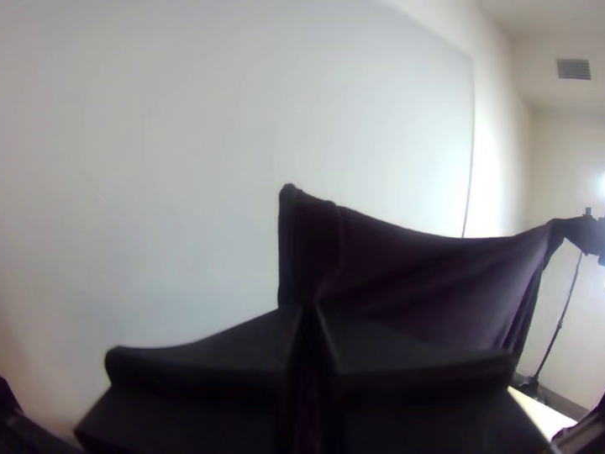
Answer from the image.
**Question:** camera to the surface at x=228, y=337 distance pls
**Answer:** I'd say 6.0 cm.

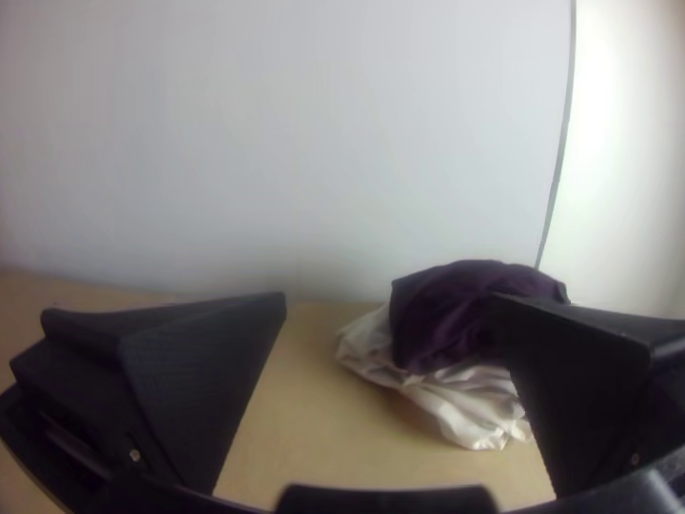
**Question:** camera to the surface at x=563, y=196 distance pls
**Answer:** I'd say 67.8 cm.

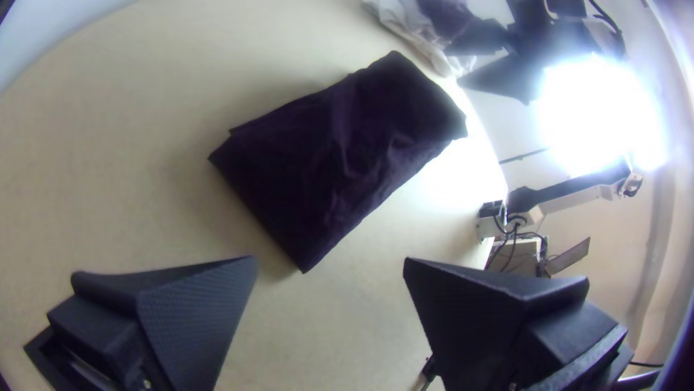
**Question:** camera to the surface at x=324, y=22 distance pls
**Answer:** I'd say 34.5 cm.

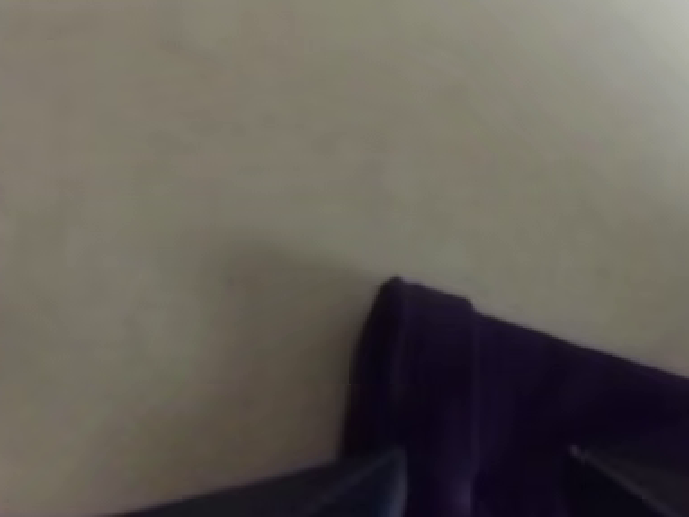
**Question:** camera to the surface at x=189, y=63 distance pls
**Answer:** I'd say 16.2 cm.

